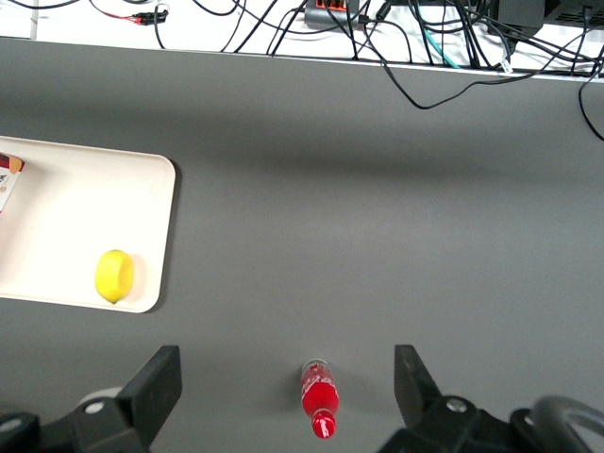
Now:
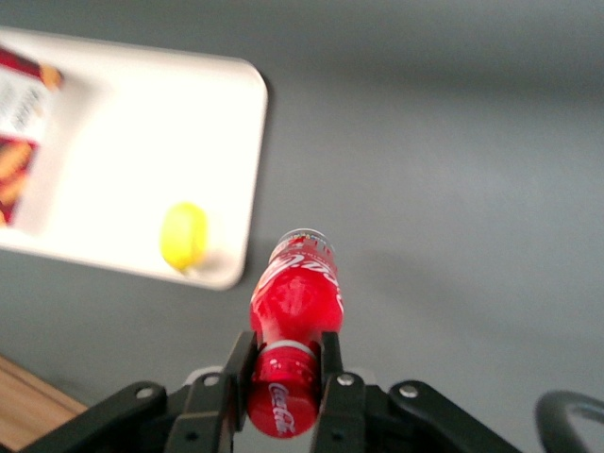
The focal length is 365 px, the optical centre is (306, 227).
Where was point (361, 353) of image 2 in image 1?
[247, 354]
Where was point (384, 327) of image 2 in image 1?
[262, 333]
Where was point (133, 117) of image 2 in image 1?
[78, 192]
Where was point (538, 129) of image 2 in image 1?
[352, 194]
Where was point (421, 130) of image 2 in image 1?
[279, 197]
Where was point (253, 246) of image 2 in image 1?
[166, 281]
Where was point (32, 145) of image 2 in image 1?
out of view
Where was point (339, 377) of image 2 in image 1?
on the gripper
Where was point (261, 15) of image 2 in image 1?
[171, 125]
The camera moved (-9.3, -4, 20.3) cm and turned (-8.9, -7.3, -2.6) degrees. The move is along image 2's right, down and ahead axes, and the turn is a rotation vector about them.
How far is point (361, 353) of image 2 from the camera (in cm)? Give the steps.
In image 1: (247, 354)
Lens distortion: small
Corrected for the turn = (247, 354) rotated by (8.9, 7.3, 2.6) degrees = (291, 290)
Shift in x = 291 - 361 = -70 px
Pixels from centre = 291 - 306 = -15 px
Depth = (focal length * move right - pixels from centre * move ahead) / shift = (365 * (-9.3) - (-15) * 20.3) / (-70) = (-3394.5 - (-304.5)) / (-70) = -3090 / (-70) = 44.1 cm
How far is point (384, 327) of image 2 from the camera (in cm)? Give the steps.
In image 1: (262, 333)
Lens distortion: small
Corrected for the turn = (262, 333) rotated by (8.9, 7.3, 2.6) degrees = (306, 272)
Shift in x = 306 - 384 = -78 px
Pixels from centre = 306 - 306 = 0 px
Depth = (focal length * move right - pixels from centre * move ahead) / shift = (365 * (-9.3) - 0 * 20.3) / (-78) = (-3394.5 - 0) / (-78) = -3394.5 / (-78) = 43.5 cm
